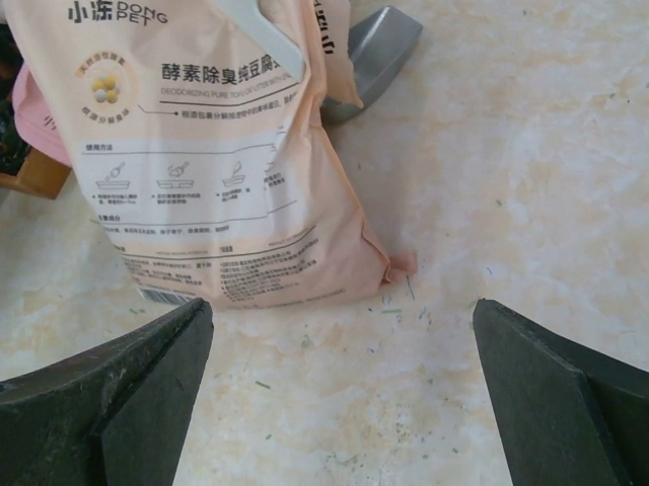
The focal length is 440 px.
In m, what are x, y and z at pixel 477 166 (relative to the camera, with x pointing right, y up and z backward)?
(0.137, 0.069, -0.384)

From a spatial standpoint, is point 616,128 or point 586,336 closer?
point 586,336

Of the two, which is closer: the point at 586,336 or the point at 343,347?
the point at 586,336

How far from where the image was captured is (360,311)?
0.374 metres

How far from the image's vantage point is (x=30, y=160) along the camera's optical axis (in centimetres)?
51.0

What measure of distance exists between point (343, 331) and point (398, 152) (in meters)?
0.176

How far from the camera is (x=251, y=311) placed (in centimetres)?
40.8

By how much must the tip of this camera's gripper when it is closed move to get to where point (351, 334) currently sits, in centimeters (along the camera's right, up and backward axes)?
(1.6, -5.6, -22.1)

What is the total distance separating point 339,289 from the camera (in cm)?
33.0

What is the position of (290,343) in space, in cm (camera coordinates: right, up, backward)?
(-2.9, -8.8, -38.5)

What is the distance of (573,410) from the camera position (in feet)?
0.266

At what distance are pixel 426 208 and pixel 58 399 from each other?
345 millimetres

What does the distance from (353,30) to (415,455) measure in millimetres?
396

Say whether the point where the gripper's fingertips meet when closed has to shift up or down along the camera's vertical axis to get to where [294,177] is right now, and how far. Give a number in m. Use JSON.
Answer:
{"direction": "up", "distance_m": 0.064}

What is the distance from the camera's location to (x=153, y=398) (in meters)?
0.107

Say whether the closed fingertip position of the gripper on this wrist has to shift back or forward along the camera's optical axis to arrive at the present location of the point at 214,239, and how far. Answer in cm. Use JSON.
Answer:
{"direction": "forward", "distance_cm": 17.0}

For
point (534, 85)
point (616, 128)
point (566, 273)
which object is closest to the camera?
point (566, 273)

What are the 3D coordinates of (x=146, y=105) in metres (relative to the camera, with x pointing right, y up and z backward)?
(-0.121, 0.094, -0.308)

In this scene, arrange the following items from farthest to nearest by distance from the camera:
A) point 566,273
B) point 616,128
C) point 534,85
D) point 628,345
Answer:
point 534,85 → point 616,128 → point 566,273 → point 628,345

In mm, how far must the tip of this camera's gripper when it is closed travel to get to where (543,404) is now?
70

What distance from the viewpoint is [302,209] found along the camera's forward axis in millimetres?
293

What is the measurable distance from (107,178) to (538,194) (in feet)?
1.098

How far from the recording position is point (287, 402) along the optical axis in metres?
0.368

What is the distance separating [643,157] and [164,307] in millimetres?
449

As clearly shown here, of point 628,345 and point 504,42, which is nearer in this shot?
point 628,345

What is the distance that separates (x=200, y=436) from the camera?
38.4 cm

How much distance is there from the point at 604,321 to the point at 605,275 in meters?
0.036
